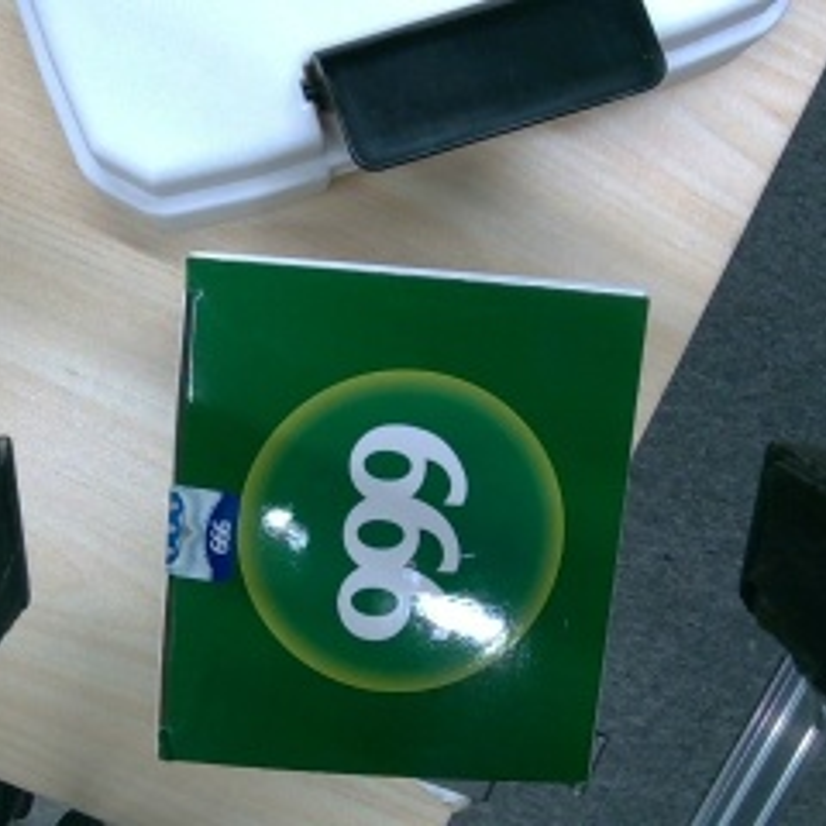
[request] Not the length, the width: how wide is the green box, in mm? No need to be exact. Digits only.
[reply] 73
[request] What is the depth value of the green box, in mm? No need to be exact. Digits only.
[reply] 120
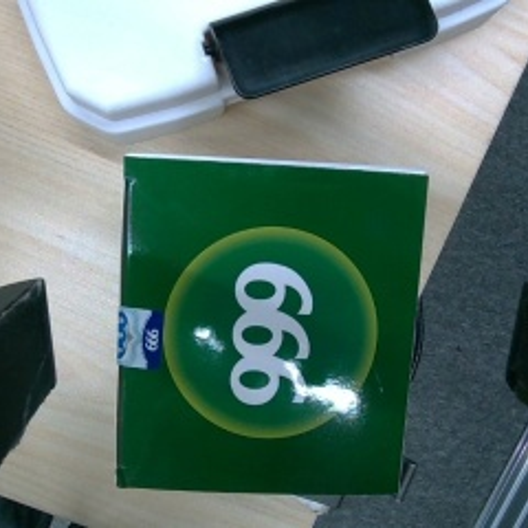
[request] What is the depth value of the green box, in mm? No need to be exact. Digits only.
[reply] 117
